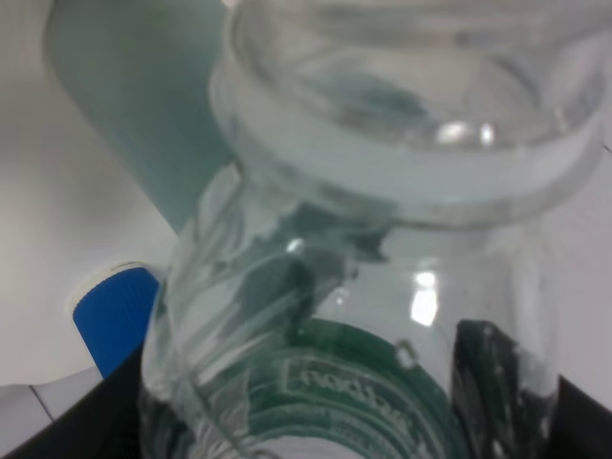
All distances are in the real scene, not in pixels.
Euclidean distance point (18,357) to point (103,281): 8.1 cm
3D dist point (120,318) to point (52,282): 5.3 cm
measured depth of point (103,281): 41.8 cm
